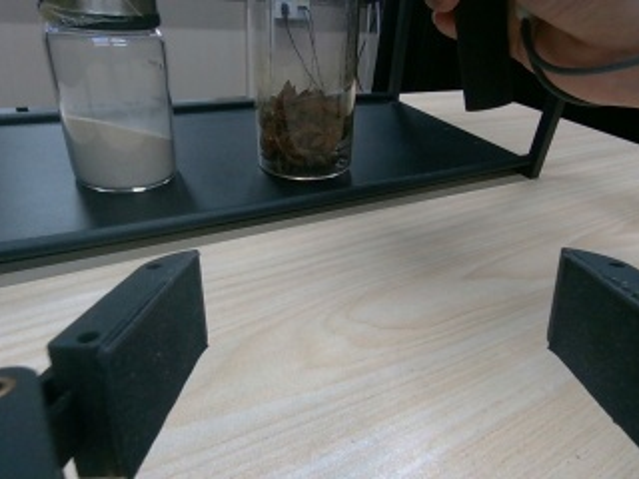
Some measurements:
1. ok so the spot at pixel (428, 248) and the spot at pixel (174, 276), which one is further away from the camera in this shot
spot at pixel (428, 248)
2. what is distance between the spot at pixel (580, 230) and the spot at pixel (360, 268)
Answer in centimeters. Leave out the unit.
15.9
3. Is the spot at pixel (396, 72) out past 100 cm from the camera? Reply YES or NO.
NO
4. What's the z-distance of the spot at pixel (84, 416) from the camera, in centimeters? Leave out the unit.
6.6
